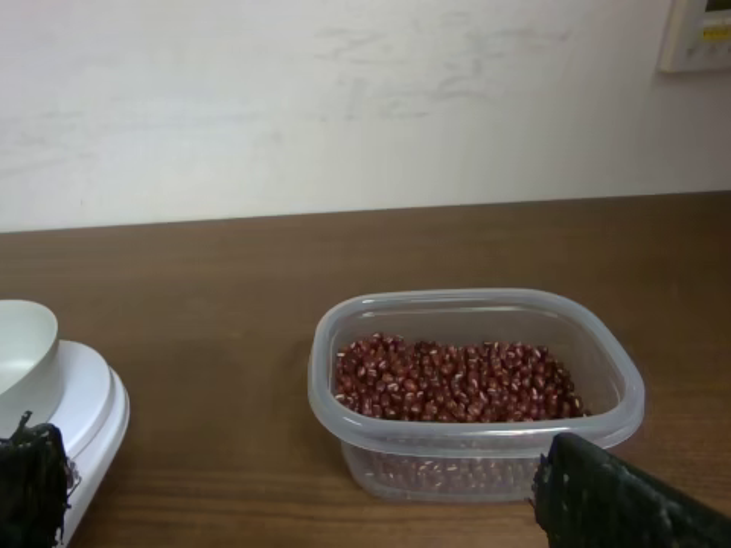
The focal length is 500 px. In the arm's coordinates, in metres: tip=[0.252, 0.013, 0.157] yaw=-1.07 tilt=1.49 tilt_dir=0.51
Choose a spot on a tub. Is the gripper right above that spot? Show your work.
Tub: at (474, 387)
Spot straight below the gripper: below the image
Gap right in the image ≈ 0.079 m
Gap up in the image ≈ 0.144 m
Image right, in the arm's axes = (cos(yaw), sin(yaw)) = (cos(-1.07), sin(-1.07)) = (0.480, -0.877)
Image up, in the arm's axes = (-sin(yaw), cos(yaw)) = (0.877, 0.480)
Move = gap right × image right + gap up × image up = 0.079 × (0.480, -0.877) + 0.144 × (0.877, 0.480) = (0.164, 0.000) m
Target = tip + move = (0.252, 0.013) + (0.164, 0.000) = (0.416, 0.013) m
Distance to move = √(0.164² + 0.000²) = 0.164 m
Lined up (within 0.02 m)? 0.164 ≥ 0.02, so no
